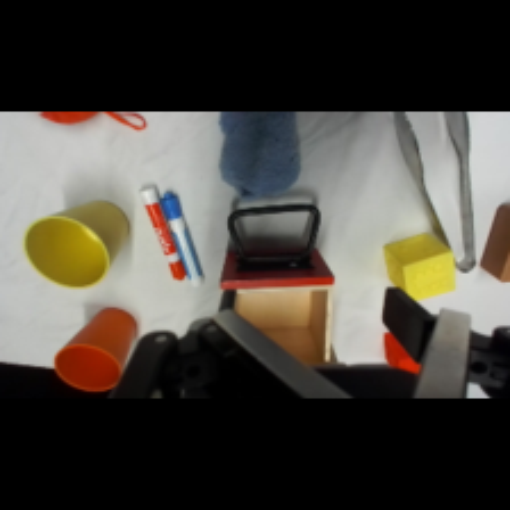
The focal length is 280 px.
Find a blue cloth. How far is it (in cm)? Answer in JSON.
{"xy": [260, 149], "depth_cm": 25.7}
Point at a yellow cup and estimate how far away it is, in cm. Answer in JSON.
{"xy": [76, 247], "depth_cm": 32.6}
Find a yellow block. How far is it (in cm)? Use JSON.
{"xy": [422, 267], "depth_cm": 31.9}
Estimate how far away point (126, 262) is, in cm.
36.7
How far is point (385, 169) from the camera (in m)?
0.318
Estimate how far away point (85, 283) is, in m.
0.292
